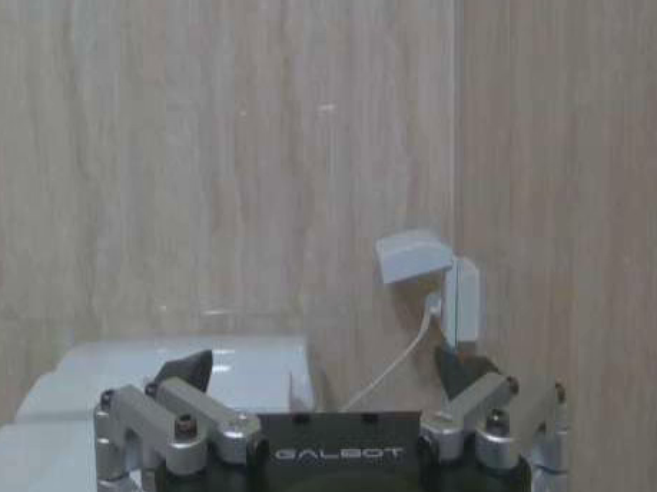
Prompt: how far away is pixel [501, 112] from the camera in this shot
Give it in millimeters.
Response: 634 mm

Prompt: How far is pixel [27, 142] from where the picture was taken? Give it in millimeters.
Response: 846 mm

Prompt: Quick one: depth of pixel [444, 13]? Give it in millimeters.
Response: 825 mm

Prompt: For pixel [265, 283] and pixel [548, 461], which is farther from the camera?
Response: Pixel [265, 283]

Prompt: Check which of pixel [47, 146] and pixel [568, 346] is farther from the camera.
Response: Pixel [47, 146]

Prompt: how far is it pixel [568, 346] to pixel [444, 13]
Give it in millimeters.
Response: 519 mm

